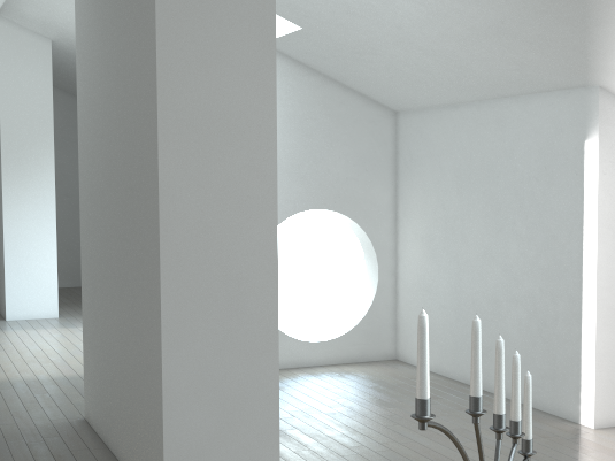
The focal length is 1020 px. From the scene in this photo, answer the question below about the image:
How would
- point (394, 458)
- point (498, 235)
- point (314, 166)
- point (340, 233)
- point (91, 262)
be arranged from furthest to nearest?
point (340, 233)
point (314, 166)
point (498, 235)
point (91, 262)
point (394, 458)

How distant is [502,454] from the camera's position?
23.1 ft

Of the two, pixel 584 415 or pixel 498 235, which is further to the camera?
pixel 498 235

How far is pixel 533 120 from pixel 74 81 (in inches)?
403

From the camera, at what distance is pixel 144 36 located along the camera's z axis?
234 inches

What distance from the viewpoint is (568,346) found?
8.01m

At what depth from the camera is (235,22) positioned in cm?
584

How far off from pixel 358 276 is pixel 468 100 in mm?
16184

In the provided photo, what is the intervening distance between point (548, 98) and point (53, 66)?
32.9ft

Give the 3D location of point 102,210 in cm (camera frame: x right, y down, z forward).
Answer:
(-145, -14, 727)

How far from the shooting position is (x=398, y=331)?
424 inches

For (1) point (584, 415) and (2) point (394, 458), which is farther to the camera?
(1) point (584, 415)

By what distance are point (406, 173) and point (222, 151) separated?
4.92 m

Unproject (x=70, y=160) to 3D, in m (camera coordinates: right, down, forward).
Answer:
(-4.22, -1.25, 18.36)

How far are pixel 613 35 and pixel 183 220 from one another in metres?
3.06

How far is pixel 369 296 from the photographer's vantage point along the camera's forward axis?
35.4 feet

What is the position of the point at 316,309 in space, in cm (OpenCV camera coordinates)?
(14, 117, 1500)

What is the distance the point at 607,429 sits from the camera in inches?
303

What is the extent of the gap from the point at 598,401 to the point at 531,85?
8.40 feet

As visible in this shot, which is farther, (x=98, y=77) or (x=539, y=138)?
(x=539, y=138)

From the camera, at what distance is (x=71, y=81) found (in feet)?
55.4

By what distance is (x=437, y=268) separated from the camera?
32.7 feet

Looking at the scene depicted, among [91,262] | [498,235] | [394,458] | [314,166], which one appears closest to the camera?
[394,458]
